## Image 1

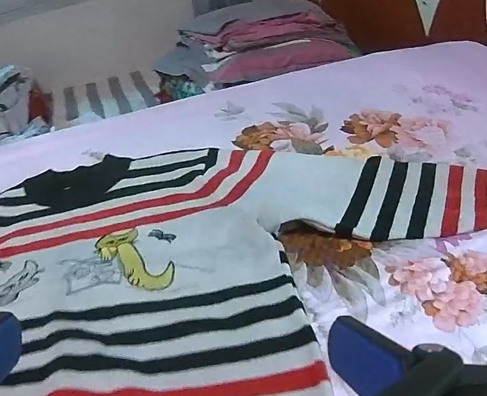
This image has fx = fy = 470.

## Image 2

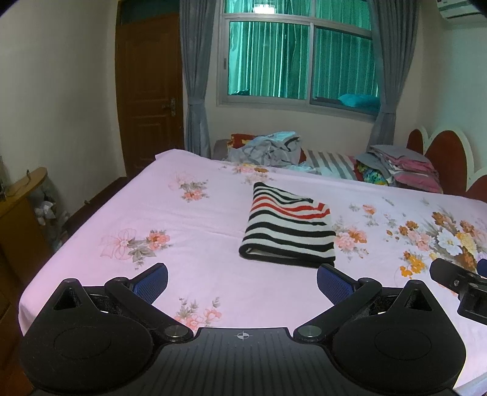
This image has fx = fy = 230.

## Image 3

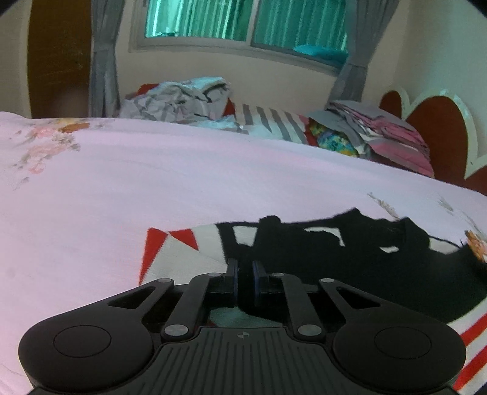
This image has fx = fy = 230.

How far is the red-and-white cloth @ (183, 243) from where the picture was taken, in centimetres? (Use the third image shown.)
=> 15.8 cm
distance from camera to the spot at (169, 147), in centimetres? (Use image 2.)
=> 207.8 cm
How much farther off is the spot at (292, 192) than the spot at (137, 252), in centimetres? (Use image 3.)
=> 9.7 cm
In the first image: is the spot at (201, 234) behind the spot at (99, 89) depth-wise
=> No
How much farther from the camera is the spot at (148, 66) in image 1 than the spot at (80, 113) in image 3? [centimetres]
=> 81.8 cm
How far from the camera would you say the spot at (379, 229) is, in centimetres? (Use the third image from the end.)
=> 47.6 cm
